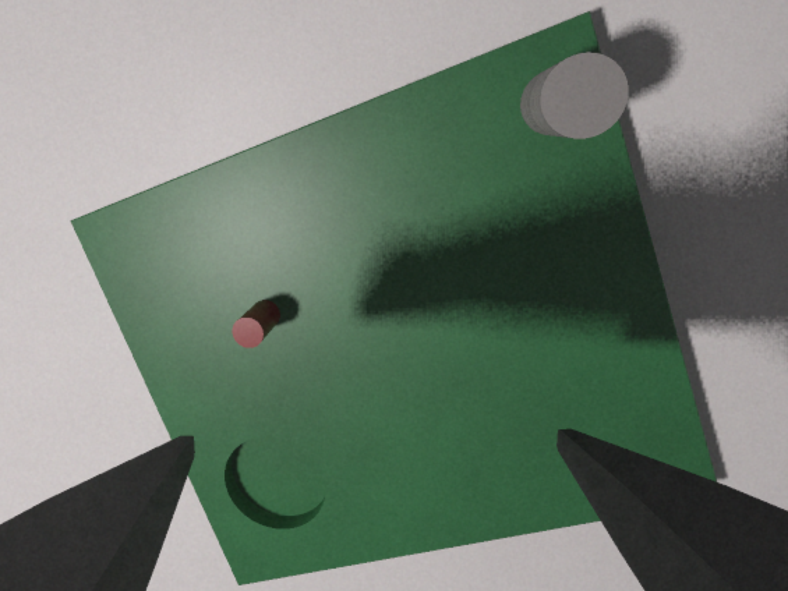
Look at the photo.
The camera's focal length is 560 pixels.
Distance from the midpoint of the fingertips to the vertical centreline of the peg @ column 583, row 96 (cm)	8 centimetres
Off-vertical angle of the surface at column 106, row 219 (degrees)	90 deg
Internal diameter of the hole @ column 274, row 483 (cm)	4 centimetres
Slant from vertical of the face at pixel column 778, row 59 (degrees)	90 deg
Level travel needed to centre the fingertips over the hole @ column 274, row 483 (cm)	7 centimetres
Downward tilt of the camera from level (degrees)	72 deg
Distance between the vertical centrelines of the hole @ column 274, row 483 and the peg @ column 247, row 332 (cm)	6 centimetres
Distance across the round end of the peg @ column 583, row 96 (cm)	2 centimetres
